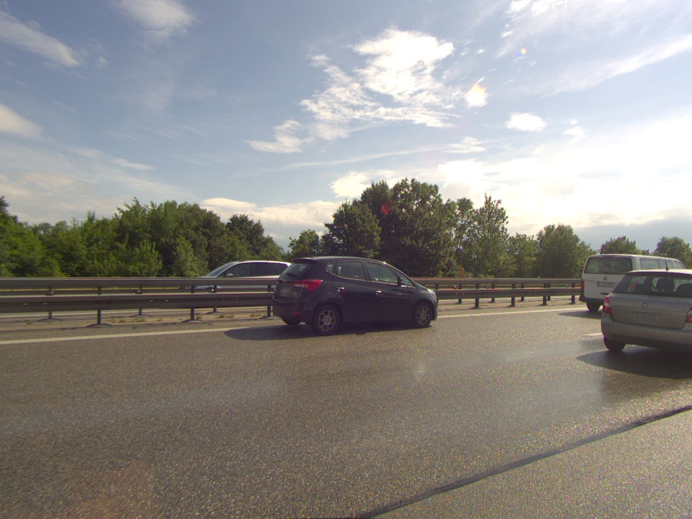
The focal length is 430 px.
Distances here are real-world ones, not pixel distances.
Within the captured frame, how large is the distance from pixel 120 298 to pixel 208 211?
2114 inches

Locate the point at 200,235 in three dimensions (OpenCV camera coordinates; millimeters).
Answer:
(-18686, -3028, 53986)

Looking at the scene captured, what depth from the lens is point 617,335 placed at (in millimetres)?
7041

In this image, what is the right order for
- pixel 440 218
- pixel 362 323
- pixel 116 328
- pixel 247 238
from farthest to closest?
pixel 247 238, pixel 440 218, pixel 362 323, pixel 116 328

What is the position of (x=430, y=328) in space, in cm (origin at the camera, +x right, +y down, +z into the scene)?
(190, 148, 966)

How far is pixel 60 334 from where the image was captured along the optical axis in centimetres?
755

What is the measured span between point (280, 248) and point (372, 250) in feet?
30.2

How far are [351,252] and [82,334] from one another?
116 feet

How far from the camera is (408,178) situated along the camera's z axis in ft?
162

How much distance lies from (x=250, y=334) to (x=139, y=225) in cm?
4730

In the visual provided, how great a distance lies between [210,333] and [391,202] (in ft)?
138

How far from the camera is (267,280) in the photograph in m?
8.84

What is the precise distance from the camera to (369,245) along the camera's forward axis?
153ft

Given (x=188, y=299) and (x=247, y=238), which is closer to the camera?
(x=188, y=299)

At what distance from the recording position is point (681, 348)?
21.0 ft

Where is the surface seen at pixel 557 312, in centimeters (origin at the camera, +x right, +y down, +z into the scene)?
(654, 157, 1334)

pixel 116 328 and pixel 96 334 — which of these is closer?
pixel 96 334

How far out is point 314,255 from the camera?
4282 cm

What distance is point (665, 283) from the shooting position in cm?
695

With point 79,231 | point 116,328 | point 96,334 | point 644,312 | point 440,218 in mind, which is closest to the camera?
point 644,312

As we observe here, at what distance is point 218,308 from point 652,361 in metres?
10.6

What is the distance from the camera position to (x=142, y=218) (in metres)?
59.7

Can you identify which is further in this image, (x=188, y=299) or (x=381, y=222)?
(x=381, y=222)
